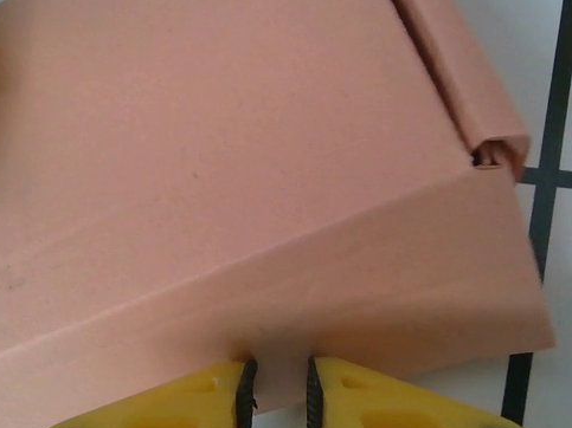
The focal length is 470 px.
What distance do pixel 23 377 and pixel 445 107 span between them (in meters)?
0.088

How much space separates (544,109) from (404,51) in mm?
56

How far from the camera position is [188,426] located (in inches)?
2.68

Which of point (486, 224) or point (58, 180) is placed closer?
point (486, 224)

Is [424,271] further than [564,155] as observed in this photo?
No

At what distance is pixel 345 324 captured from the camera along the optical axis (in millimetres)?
80

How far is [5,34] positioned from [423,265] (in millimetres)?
123

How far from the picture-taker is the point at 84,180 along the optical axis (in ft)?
0.290

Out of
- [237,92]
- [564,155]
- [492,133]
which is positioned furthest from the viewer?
[564,155]

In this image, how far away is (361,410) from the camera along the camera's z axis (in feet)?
0.227

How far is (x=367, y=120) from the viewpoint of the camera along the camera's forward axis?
0.066m

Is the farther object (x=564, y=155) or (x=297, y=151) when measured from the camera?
(x=564, y=155)

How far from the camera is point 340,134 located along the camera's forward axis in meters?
0.067

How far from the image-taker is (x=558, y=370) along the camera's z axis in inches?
3.58

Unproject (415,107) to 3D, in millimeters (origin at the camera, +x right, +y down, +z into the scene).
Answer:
(18, -15, 64)

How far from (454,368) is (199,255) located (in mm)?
60

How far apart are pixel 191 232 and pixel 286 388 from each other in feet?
0.134

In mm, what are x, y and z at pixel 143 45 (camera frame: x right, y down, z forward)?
(-30, -36, 99)

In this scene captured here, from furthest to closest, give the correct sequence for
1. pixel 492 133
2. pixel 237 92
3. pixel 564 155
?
pixel 564 155, pixel 237 92, pixel 492 133

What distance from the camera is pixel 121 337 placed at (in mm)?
80

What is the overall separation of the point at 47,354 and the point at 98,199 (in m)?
0.029

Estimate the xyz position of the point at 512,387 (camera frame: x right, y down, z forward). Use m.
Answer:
(0.044, 0.034, 0.093)

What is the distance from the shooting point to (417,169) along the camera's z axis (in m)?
0.061
